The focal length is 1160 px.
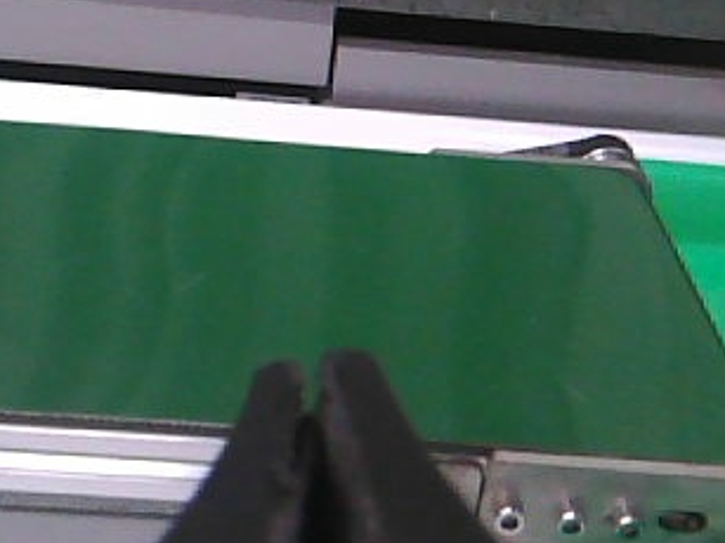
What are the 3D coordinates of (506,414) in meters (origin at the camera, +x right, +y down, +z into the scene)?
(0.036, 0.035, 0.302)

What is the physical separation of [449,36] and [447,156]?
0.206 m

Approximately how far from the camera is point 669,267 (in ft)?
1.217

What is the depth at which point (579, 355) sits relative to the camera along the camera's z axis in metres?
0.327

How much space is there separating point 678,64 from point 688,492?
357 millimetres

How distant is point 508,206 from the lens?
0.388 metres

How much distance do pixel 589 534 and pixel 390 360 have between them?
0.065 m

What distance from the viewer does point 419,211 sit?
1.246ft

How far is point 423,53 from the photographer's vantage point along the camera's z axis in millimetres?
588

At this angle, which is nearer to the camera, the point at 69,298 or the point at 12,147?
the point at 69,298

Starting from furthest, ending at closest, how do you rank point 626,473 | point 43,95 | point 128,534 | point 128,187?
point 43,95 → point 128,187 → point 128,534 → point 626,473

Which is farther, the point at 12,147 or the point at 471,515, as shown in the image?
the point at 12,147

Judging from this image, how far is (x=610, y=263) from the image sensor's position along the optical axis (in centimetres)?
36.9

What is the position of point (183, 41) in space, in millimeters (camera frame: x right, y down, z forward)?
(-91, -116, 576)

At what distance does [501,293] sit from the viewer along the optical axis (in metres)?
0.346

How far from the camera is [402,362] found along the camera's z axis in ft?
1.032

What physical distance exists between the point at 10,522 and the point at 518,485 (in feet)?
0.481
